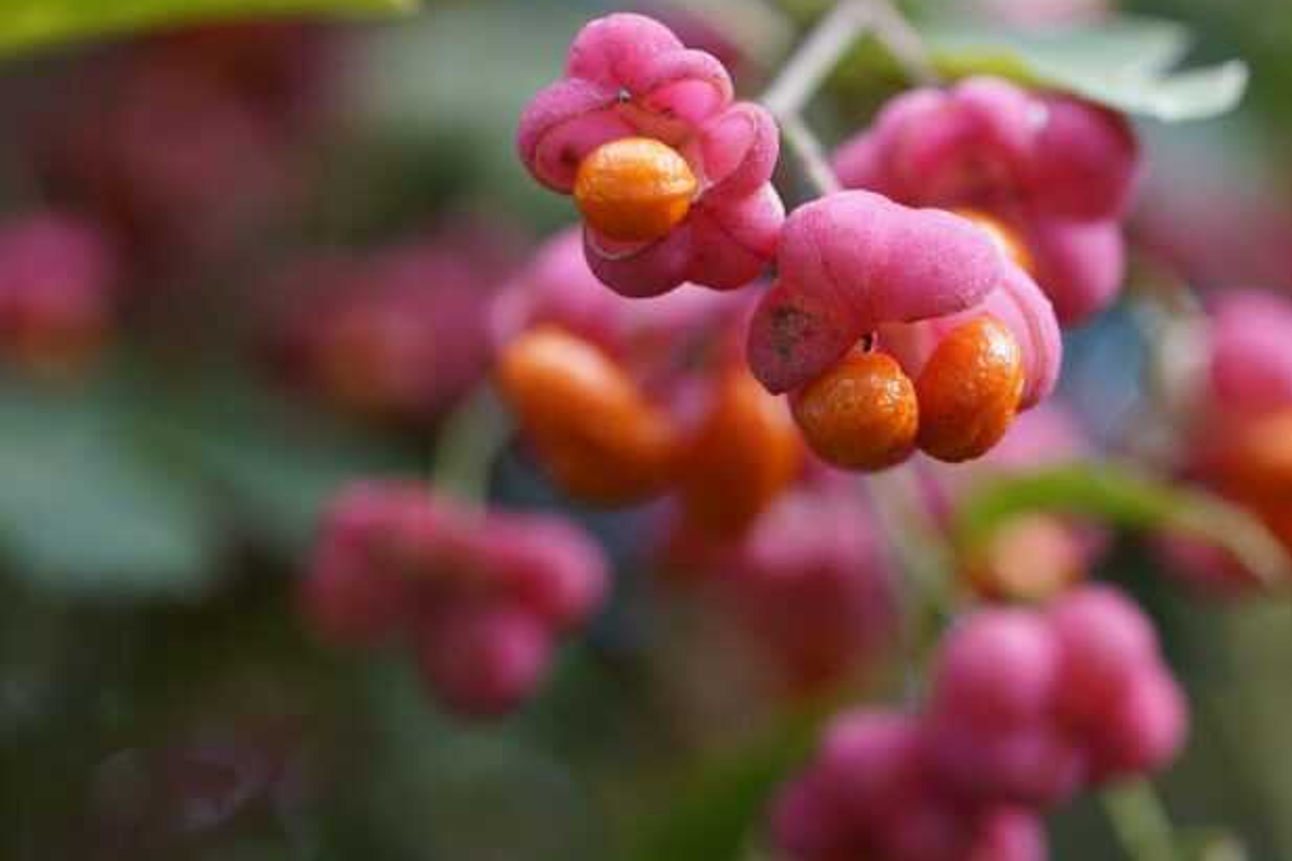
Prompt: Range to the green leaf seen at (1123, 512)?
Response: Somewhere near 18.8cm.

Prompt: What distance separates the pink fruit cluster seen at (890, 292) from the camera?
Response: Roughly 14.7cm.

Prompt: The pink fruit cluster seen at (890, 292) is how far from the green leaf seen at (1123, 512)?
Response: Approximately 4.4cm.

